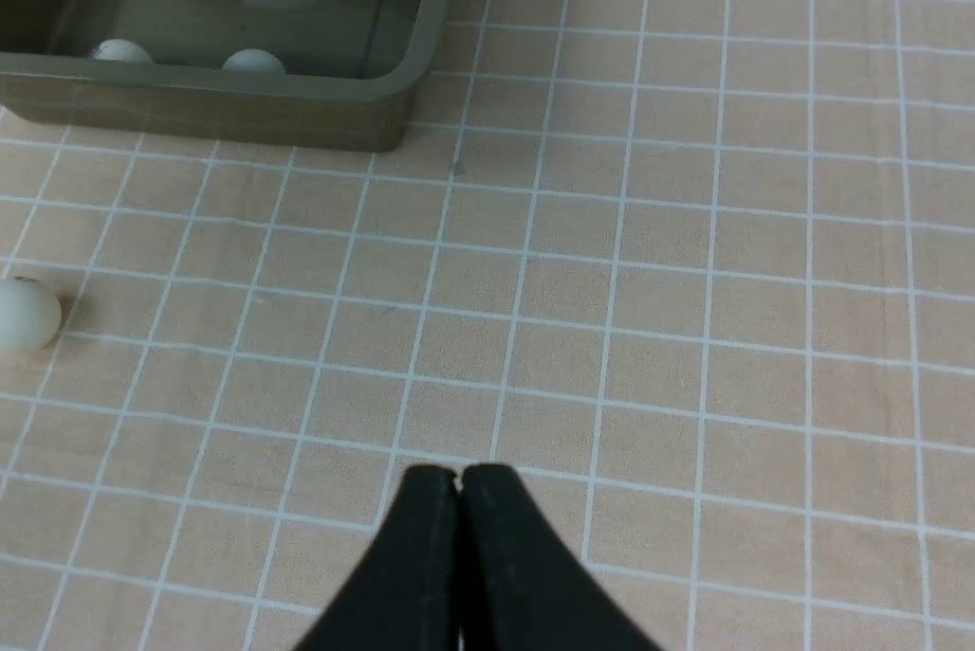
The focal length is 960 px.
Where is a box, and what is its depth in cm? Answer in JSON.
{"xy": [184, 89], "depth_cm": 47.8}
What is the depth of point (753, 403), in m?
0.46
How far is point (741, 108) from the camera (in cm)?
54.2
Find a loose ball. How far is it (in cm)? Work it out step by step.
Location: (19, 314)
Opposite edges: (2, 350), (37, 280)
Apparent span = sqrt((37 - 2)**2 + (350 - 280)**2) = 78 px
Physical span ~ 4.0 cm
Depth = focal length * physical span / apparent span = 960 * 4.0 / 78 = 49.2 cm
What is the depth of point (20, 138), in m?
0.59
